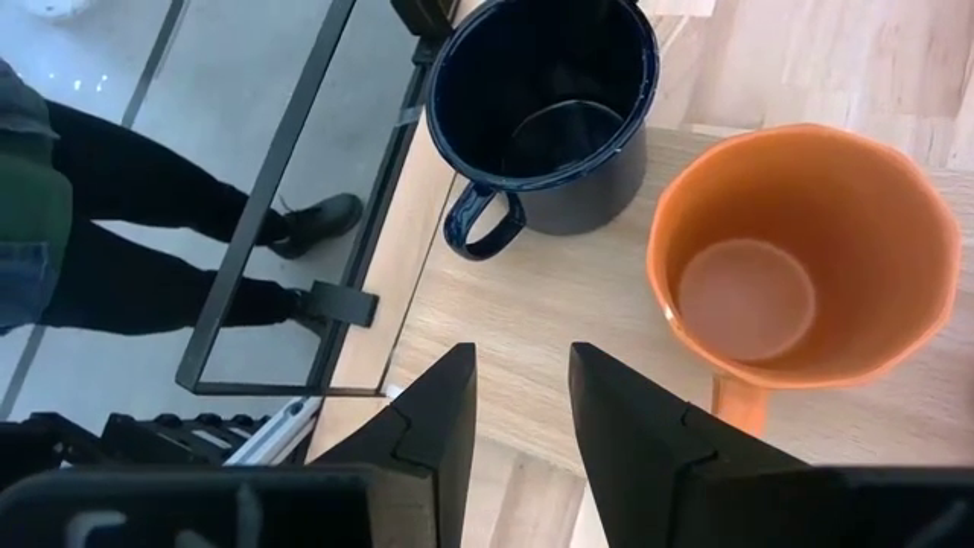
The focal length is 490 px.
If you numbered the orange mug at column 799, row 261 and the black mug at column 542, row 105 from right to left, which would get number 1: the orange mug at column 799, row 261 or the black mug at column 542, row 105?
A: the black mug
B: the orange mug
B: the orange mug

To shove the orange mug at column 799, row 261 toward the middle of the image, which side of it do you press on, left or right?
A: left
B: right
B: right

